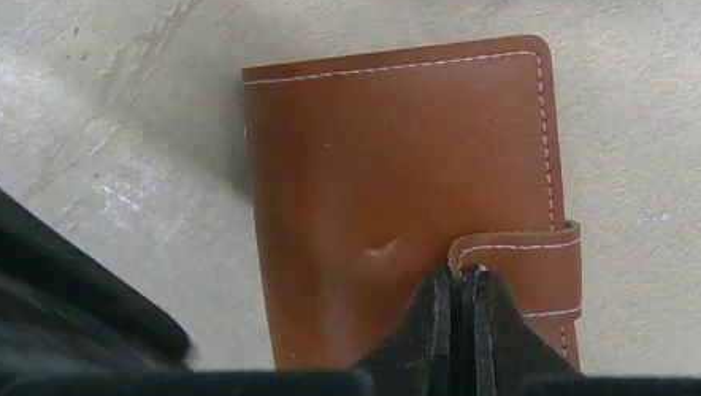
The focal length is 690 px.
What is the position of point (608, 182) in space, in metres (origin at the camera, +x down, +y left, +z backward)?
(-0.004, -0.066, -0.170)

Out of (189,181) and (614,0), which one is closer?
(614,0)

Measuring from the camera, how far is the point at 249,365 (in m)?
0.190

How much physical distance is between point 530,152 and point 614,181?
0.041 metres

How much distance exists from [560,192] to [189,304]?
0.099m

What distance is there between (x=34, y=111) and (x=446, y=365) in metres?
0.132

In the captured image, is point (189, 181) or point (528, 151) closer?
point (528, 151)

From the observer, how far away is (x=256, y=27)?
17.0cm

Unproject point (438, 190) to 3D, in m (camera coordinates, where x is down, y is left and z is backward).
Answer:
(-0.002, -0.019, -0.144)

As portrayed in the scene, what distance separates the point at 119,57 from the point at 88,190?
3.4cm

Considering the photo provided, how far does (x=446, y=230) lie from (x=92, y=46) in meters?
0.096

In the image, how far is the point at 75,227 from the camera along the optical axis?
18.5cm

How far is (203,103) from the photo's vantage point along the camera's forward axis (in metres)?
0.175

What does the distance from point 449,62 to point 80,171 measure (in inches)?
3.84

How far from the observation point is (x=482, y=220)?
14.5cm

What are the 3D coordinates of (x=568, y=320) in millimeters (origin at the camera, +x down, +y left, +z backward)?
(27, -48, -149)

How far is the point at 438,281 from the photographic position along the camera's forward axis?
0.126 metres

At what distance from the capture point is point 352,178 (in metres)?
0.144

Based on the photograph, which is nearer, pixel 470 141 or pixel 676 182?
pixel 470 141

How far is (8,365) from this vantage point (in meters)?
0.075

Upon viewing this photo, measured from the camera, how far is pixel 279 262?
0.505 ft
